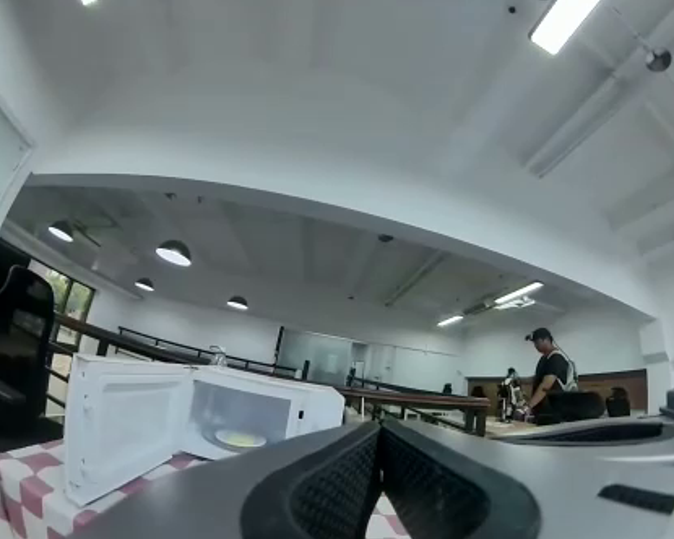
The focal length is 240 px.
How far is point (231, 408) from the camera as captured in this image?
2.597 ft

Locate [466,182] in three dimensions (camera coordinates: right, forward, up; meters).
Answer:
(1.157, 2.010, 0.824)

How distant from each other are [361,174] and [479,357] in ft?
18.145

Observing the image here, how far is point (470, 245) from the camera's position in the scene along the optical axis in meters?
1.738

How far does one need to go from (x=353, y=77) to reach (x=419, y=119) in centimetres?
80.1

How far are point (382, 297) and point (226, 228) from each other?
3665 millimetres

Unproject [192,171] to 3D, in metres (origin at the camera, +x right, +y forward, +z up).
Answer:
(-1.110, 1.748, 0.761)

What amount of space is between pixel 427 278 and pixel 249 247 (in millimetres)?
3829

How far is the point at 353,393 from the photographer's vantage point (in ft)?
3.690

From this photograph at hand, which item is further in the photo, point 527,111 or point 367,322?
point 367,322

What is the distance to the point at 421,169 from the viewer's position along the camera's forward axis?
1.994m

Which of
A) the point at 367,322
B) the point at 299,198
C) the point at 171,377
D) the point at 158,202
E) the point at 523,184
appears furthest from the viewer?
the point at 367,322

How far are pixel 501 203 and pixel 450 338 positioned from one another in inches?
168.92

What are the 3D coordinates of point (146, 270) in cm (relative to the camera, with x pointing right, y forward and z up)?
(-481.0, 557.7, 8.5)

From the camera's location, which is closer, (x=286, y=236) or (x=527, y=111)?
(x=527, y=111)

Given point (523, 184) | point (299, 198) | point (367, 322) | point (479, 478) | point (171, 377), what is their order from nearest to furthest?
point (479, 478), point (171, 377), point (299, 198), point (523, 184), point (367, 322)

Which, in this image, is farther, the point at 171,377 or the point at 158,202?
the point at 158,202

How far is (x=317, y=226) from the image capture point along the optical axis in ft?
14.010

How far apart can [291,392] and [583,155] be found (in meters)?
3.474

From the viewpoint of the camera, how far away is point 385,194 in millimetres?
1816

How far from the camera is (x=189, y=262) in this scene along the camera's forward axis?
130.20 inches

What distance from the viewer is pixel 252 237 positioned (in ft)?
15.987

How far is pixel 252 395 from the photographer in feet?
2.671
